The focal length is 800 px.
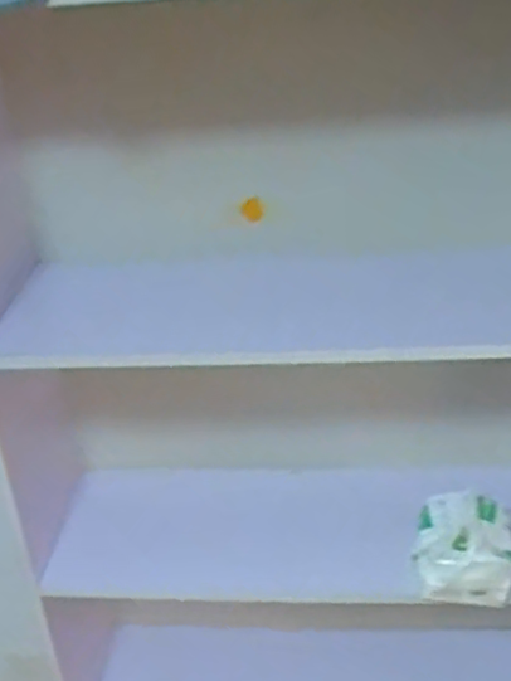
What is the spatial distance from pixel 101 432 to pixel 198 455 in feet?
0.485

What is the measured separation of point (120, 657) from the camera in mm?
1193

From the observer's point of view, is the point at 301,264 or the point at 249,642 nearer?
the point at 301,264

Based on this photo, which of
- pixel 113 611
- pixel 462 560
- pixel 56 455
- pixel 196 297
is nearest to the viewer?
pixel 462 560

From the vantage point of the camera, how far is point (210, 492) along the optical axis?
3.783 feet

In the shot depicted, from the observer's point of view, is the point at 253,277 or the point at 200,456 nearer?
the point at 253,277

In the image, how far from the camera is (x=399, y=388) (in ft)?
3.717

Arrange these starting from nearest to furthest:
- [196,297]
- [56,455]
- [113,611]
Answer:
[196,297], [56,455], [113,611]

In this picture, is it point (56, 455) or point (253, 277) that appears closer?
point (253, 277)

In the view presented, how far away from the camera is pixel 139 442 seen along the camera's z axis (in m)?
1.114

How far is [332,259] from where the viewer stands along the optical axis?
38.50 inches

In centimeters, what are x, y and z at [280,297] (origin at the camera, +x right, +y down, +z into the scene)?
(2.9, -5.1, 98.2)

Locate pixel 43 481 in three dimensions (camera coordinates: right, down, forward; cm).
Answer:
(-29.4, 19.6, 107.6)

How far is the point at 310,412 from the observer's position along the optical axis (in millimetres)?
1150

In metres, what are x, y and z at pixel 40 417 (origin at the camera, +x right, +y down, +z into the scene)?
(-0.285, 0.102, 1.036)

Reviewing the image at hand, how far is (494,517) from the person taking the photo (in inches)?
36.51

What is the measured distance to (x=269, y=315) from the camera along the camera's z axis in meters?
0.987

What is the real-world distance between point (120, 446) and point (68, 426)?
83mm

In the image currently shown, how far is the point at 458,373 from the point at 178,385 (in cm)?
38.6

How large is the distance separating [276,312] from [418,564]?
33.9cm

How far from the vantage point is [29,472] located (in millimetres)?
1062

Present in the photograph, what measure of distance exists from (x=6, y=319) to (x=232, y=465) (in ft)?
1.433

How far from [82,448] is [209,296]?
0.988 ft
